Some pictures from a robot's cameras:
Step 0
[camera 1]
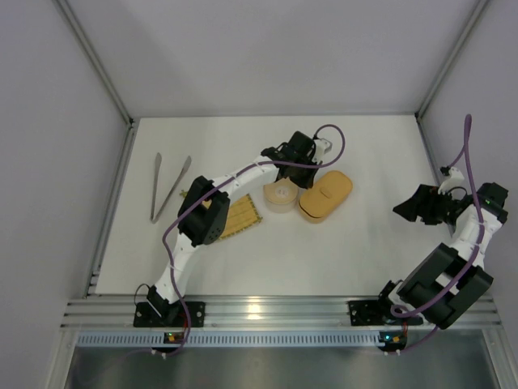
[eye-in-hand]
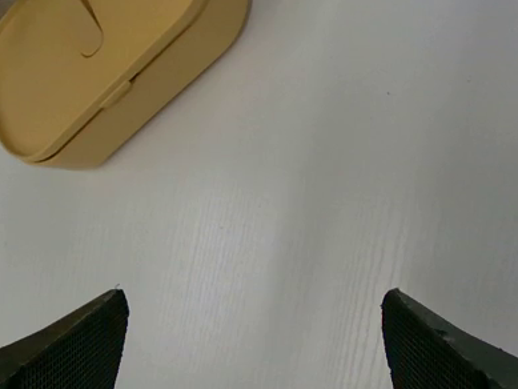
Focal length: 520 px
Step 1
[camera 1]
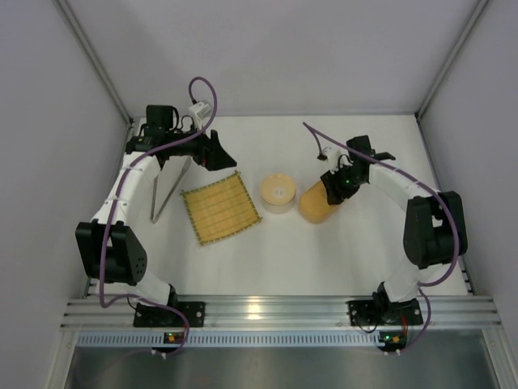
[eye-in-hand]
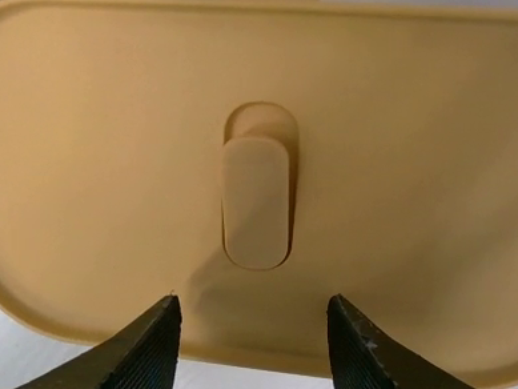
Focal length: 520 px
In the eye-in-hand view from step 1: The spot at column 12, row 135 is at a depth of 0.148 metres.
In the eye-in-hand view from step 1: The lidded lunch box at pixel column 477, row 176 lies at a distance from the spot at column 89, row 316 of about 0.120 metres.
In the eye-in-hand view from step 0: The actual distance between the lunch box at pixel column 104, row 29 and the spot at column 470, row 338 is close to 0.272 metres.
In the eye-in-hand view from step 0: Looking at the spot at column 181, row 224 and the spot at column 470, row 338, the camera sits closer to the spot at column 470, row 338.
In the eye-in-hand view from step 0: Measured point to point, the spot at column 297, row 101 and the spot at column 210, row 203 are 0.080 metres apart.
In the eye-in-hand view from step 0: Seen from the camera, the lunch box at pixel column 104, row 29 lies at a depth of 0.308 metres.
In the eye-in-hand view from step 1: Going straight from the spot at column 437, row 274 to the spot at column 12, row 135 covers 0.124 metres.
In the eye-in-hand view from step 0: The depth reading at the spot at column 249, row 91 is 0.313 metres.
